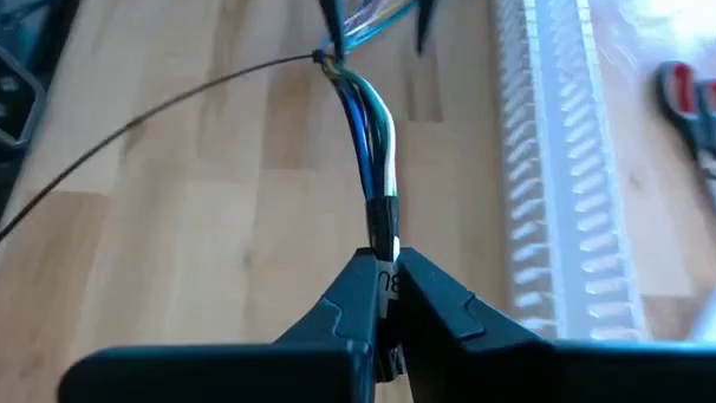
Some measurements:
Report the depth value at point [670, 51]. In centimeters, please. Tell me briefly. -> Estimated at 36.9 cm.
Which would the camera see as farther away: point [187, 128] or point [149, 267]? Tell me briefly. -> Point [187, 128] is further.
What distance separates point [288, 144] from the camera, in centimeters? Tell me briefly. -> About 26.4 cm.
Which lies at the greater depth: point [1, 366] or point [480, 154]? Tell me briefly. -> Point [480, 154], by depth.
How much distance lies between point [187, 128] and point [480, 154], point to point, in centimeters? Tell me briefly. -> Looks like 21.0 cm.
